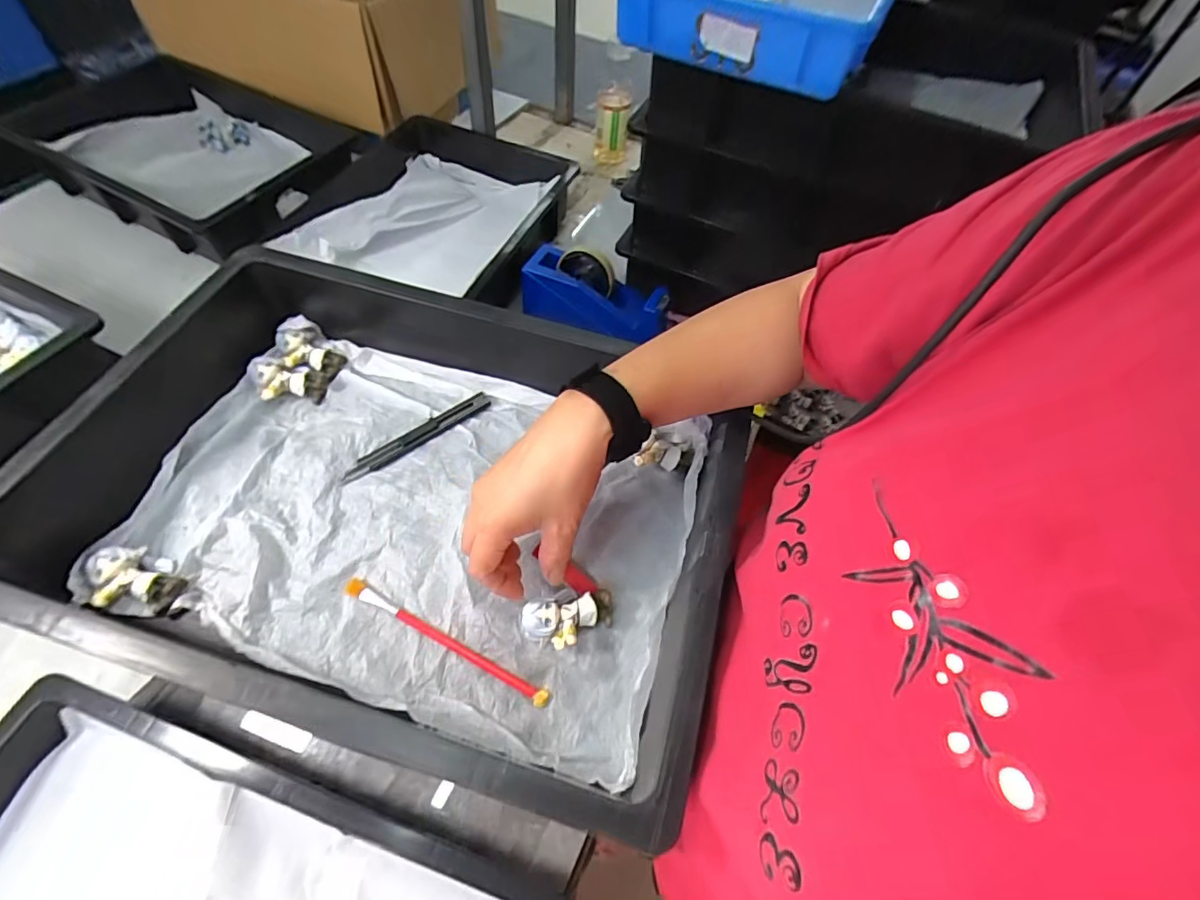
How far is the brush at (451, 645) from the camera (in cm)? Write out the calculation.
Opposite edges: (346, 581), (548, 701)
True size across the view: about 16.1 cm
Size in the image = sqrt((548 - 346)^2 + (701 - 581)^2) = 235 px
Focal length: about 520 px
Distance from the camera = focal length * true size / size in the image = 520 * 16.1 / 235 = 35.6 cm
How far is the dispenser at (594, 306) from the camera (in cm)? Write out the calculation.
Opposite edges: (520, 273), (667, 315)
True size across the view: about 18.5 cm
Size in the image = sqrt((667 - 520)^2 + (315 - 273)^2) = 153 px
Distance from the camera = focal length * true size / size in the image = 520 * 18.5 / 153 = 62.9 cm
